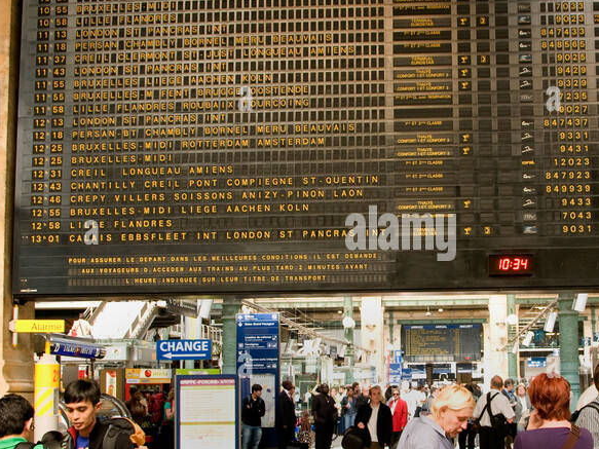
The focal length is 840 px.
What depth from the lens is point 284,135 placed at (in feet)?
30.4

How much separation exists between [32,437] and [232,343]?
9.61m

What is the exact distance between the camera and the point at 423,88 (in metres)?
9.14

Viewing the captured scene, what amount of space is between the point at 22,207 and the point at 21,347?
164 centimetres

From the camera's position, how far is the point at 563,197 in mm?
8731

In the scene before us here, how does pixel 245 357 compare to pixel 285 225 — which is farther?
pixel 245 357

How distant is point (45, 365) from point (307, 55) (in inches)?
167

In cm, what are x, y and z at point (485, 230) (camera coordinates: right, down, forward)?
(198, 6, 874)

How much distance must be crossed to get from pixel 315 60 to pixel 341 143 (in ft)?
3.24

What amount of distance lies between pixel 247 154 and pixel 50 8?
9.51ft

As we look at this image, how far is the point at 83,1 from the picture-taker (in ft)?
32.9

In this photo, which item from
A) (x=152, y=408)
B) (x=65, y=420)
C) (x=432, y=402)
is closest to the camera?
(x=432, y=402)

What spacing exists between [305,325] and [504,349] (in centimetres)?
957

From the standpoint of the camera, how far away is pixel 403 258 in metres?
8.83

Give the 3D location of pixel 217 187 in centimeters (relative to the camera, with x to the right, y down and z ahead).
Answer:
(-87, -39, 930)

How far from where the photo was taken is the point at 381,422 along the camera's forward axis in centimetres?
1291

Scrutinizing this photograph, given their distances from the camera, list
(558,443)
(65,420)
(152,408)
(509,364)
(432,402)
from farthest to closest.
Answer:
(509,364) → (152,408) → (65,420) → (432,402) → (558,443)

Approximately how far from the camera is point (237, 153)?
932 cm

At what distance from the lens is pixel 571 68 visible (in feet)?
29.5

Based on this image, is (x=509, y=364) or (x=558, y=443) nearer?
(x=558, y=443)

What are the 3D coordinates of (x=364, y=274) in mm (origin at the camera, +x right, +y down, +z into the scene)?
(692, 535, 8817)

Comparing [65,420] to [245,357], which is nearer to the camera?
[65,420]

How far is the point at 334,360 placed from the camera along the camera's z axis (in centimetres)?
3676
